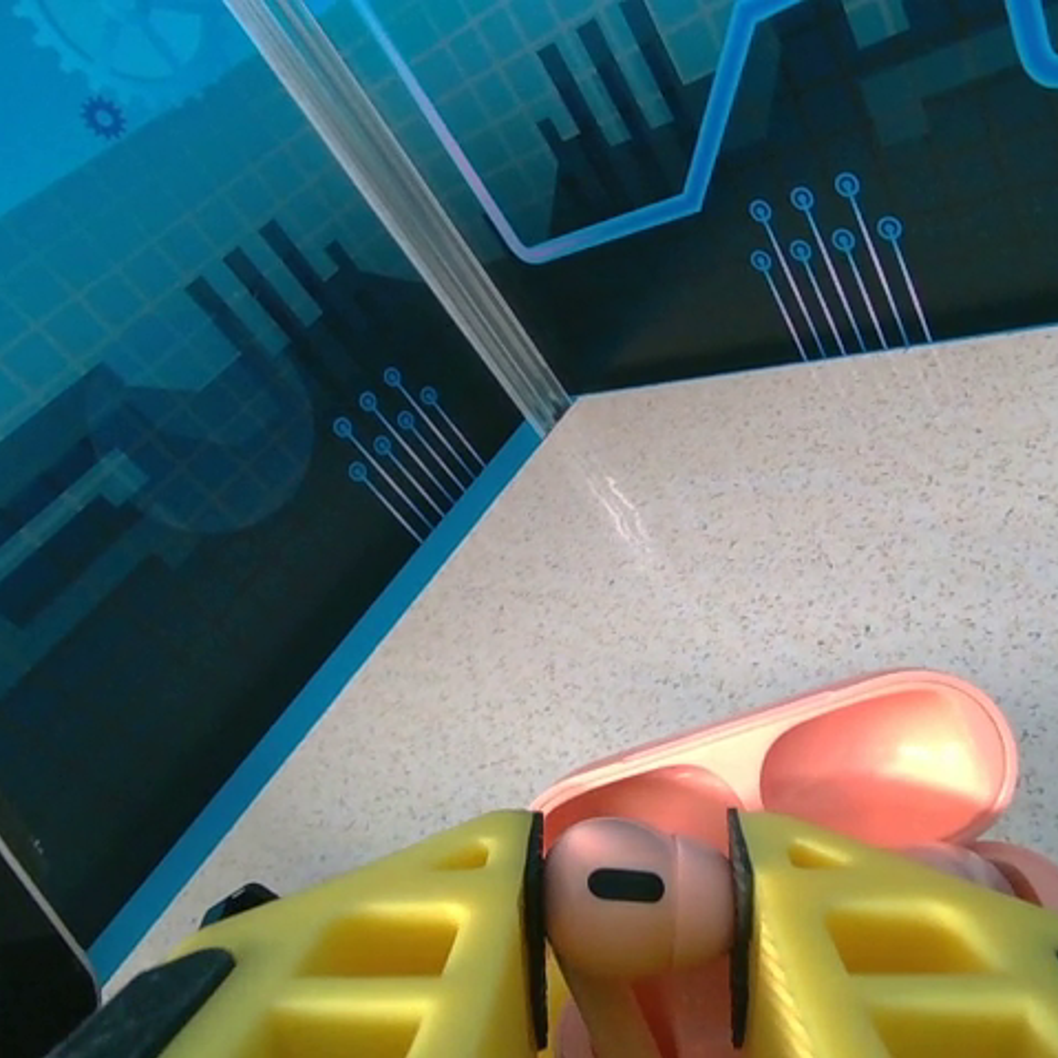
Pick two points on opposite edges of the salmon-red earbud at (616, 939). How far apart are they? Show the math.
Physical size ≈ 1.7 cm
Edges: (548, 939), (732, 939)
Size in pixels = 732 − 548 = 184 px
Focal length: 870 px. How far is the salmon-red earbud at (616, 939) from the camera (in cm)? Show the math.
Depth = focal length × physical size ÷ size in pixels = 870 × 1.7 ÷ 184 = 8.0 cm
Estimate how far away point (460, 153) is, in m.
0.773
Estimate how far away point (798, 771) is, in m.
0.101
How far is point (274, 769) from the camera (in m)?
0.691
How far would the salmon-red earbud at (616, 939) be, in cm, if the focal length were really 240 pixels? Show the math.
Depth = focal length × physical size ÷ size in pixels = 240 × 1.7 ÷ 184 = 2.2 cm
